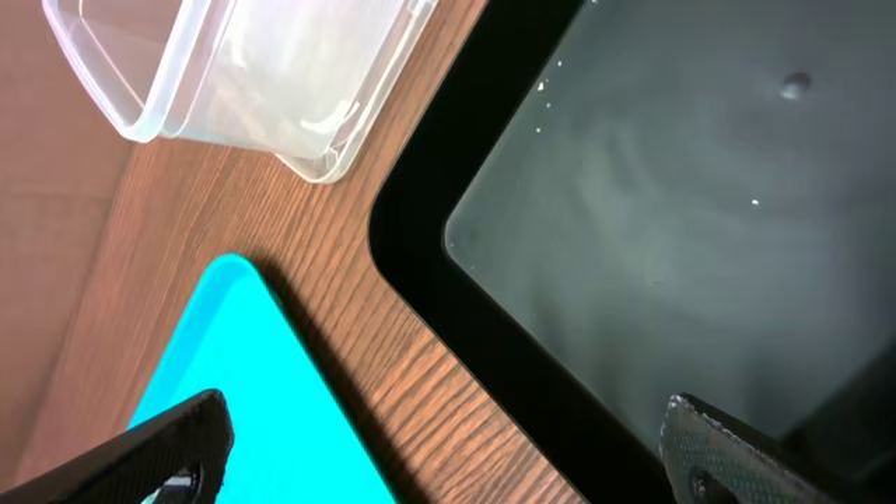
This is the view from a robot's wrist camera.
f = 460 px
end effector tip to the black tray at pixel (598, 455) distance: 8.9 centimeters.
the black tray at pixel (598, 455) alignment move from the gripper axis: Right: 5.3 centimeters, then down: 5.8 centimeters.
